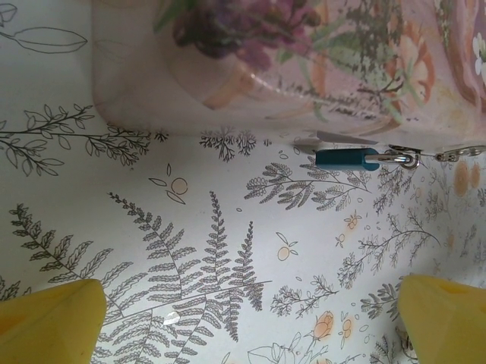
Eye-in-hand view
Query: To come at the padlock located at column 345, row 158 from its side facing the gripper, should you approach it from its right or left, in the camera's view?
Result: Left.
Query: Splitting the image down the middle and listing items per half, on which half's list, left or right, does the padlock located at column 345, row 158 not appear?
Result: Left.
